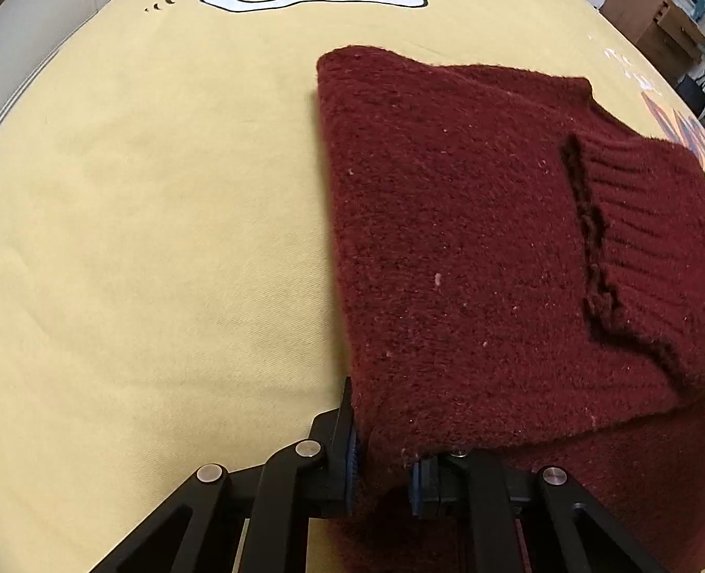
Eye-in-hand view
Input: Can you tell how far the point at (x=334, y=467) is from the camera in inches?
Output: 2.8 inches
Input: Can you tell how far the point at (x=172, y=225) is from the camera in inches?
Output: 4.7 inches
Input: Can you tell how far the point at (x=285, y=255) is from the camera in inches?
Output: 4.7 inches
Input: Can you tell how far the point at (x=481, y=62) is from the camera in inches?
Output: 7.1 inches
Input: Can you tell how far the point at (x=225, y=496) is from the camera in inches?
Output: 2.4 inches
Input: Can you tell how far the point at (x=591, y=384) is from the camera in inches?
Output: 4.0 inches
